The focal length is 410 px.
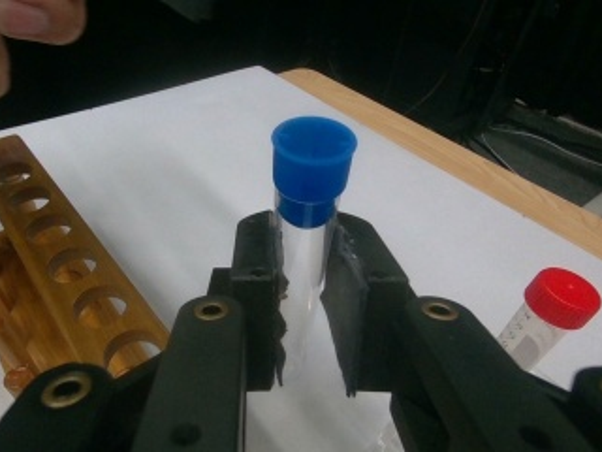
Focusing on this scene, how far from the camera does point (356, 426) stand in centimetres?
23.3

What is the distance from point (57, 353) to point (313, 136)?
0.737 feet

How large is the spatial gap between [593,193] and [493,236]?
155.1 cm

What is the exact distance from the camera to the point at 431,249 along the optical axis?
349 millimetres

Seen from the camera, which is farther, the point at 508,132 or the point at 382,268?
the point at 508,132

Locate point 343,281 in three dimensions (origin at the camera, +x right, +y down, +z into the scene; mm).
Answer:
(9, 12, 87)

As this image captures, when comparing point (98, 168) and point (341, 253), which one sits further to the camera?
point (98, 168)

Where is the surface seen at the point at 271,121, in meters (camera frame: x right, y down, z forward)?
(-0.035, -0.122, 0.478)

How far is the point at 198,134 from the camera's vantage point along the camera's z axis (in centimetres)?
44.1

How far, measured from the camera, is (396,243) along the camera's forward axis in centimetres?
34.9

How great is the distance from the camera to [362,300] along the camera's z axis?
7.8 centimetres

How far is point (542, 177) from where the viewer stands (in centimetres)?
166.5

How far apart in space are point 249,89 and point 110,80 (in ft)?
1.69

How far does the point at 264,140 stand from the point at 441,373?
408mm

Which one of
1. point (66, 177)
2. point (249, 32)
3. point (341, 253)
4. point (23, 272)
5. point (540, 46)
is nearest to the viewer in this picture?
point (341, 253)

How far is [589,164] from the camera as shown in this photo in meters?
1.77

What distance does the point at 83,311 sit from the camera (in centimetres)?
17.0

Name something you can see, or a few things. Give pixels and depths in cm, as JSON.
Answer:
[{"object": "blue-capped tube", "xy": [305, 234], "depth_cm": 7.6}]
